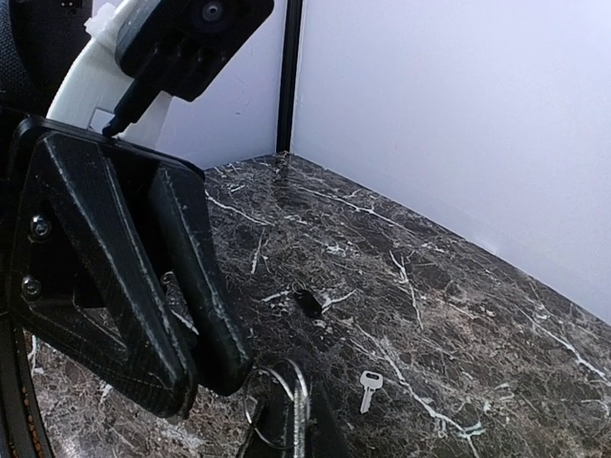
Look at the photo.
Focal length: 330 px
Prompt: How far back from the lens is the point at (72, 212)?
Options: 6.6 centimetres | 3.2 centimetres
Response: 6.6 centimetres

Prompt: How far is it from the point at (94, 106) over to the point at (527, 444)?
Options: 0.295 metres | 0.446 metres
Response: 0.446 metres

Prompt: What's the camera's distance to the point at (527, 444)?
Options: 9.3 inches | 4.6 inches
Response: 9.3 inches

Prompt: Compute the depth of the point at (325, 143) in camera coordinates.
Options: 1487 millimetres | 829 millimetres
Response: 829 millimetres

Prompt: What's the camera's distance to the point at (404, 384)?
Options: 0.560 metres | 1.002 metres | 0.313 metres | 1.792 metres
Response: 0.313 metres

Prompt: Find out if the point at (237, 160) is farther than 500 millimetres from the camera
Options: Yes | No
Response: Yes

